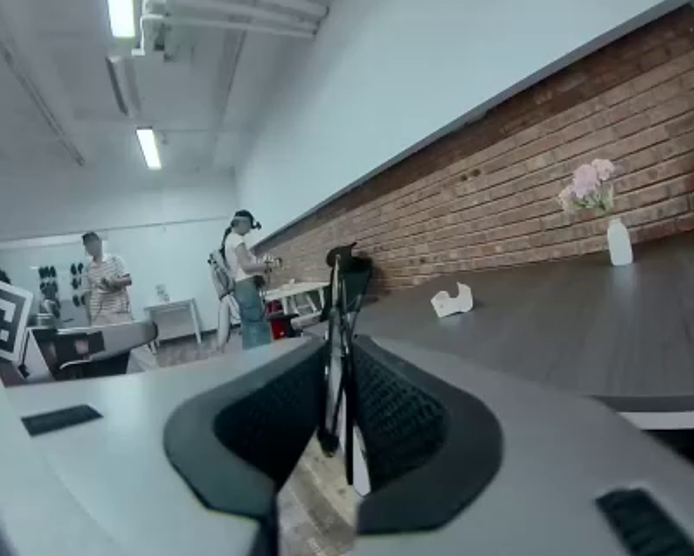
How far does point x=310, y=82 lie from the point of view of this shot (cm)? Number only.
174.6
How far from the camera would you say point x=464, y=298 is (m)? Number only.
0.774
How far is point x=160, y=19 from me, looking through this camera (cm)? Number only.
98.9
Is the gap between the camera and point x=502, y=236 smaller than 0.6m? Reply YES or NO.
NO
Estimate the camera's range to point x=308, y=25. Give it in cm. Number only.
143.2
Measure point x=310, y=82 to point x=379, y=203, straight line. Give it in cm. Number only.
123.7
